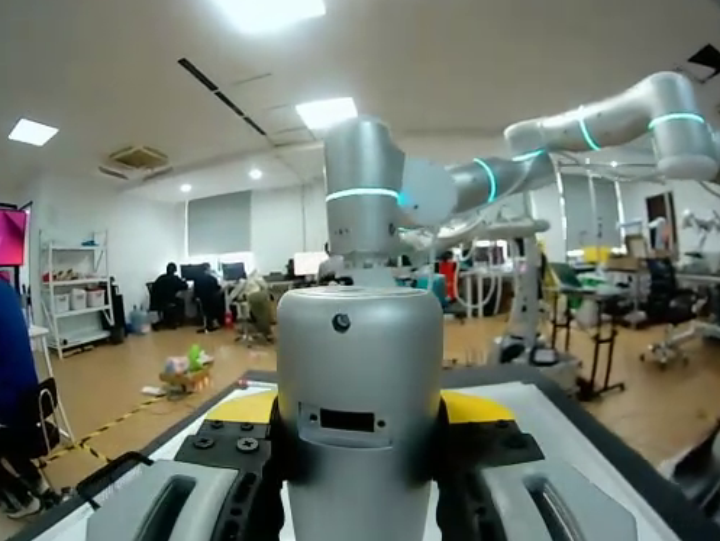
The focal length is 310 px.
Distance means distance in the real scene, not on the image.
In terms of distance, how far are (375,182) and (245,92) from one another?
8.947 ft

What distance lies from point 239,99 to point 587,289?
333.1cm

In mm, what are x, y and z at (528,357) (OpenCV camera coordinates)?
(1101, 581, 1748)

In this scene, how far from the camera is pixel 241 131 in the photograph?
318.4 centimetres

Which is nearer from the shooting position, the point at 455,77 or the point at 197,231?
the point at 455,77

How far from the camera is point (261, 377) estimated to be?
65.2cm

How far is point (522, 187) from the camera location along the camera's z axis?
59.5cm

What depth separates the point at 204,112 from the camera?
8.334 feet

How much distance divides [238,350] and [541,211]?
4.885m

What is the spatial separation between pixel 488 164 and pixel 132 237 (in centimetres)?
549.9

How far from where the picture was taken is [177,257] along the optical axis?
5.150 meters

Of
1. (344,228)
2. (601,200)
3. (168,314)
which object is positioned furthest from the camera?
(168,314)

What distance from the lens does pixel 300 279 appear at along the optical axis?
187.11 inches

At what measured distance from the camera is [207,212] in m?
5.054

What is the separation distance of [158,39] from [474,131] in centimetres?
372.0

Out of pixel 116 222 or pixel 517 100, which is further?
pixel 116 222

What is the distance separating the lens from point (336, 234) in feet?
1.269

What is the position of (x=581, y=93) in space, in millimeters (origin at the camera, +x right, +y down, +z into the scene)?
(2344, -1857, 2202)

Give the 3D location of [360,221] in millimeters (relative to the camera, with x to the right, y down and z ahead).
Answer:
(0, -60, 370)

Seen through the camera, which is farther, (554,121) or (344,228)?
(554,121)

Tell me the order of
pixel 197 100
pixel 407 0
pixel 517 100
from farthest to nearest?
1. pixel 517 100
2. pixel 197 100
3. pixel 407 0

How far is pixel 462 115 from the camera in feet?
10.301

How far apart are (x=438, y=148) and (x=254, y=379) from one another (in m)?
4.116
